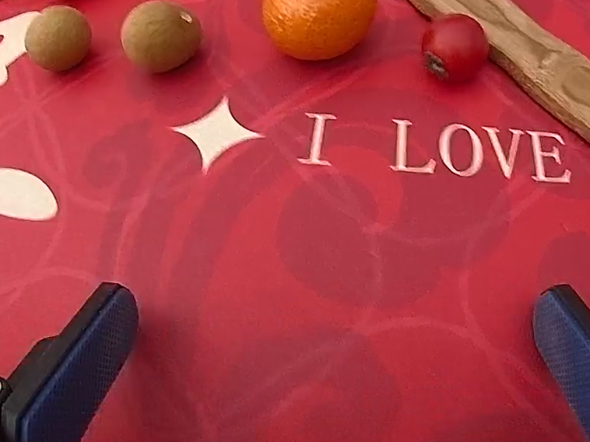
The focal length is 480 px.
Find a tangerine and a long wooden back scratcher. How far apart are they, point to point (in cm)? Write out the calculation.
Tangerine: pixel (318, 5), depth ≈ 13.8 cm
Long wooden back scratcher: pixel (564, 89), depth ≈ 14.1 cm
Difference in the image plane ≈ 8.2 cm
Depth difference = 14.1 - 13.8 = 0.3 cm
Total distance = sqrt(difference in the image plane^2 + depth difference^2) = sqrt(8.2^2 + 0.3^2) = 8.2 cm
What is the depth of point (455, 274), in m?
0.118
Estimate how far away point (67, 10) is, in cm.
15.3
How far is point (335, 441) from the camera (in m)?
0.095
